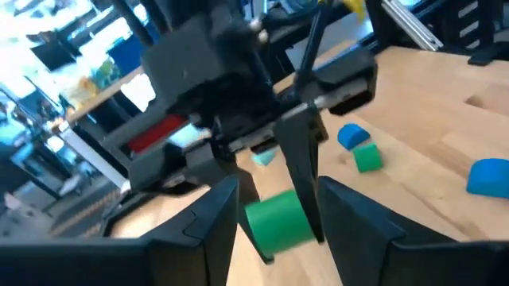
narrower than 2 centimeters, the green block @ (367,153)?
no

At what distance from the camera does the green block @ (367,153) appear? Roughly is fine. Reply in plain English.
Estimated at 32 centimeters.

